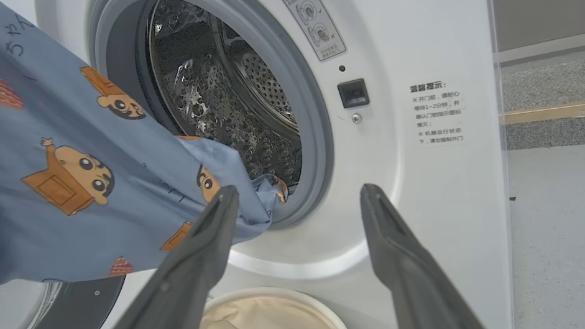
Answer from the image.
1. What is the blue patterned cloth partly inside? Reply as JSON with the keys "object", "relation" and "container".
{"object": "blue patterned cloth", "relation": "partly in", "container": "washing machine"}
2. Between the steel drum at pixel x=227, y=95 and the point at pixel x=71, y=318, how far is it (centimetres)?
48.4 cm
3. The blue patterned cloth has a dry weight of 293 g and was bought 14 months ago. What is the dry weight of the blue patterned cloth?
293 g
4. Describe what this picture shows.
A blue cloth printed with cartoon characters hangs partly out of the open front of a white washing machine, with two dark gripper fingers in the foreground.
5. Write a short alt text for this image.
A gripper in front of an open washing machine with a blue cartoon-print cloth hanging out.
